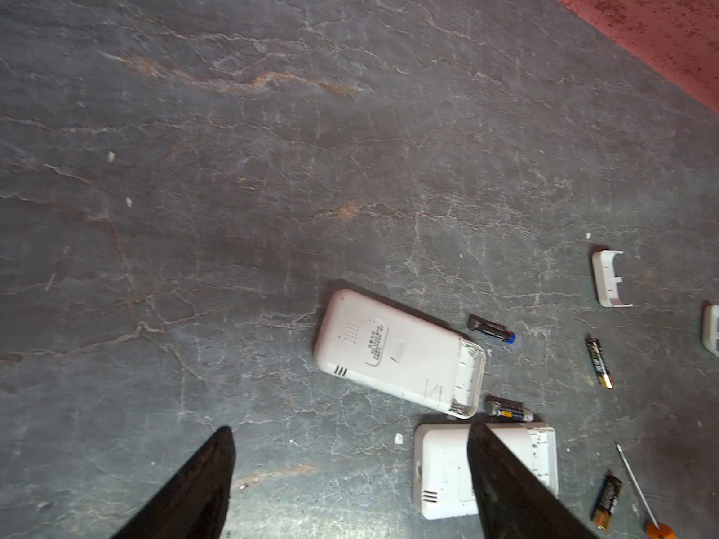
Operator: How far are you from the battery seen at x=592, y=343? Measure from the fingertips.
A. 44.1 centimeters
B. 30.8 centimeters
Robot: B
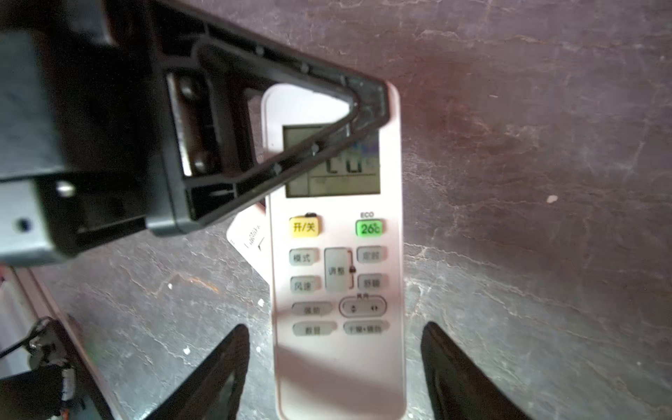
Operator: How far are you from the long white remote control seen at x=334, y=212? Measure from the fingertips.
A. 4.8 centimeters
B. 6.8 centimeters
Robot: A
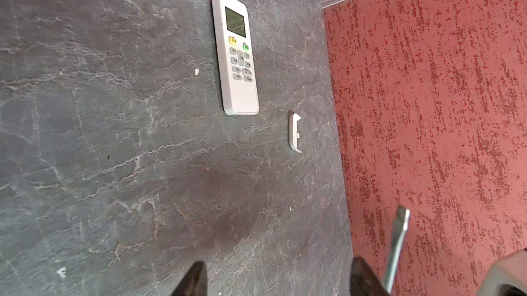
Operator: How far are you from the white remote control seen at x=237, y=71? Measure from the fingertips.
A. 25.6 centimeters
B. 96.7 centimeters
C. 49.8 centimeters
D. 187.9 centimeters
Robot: A
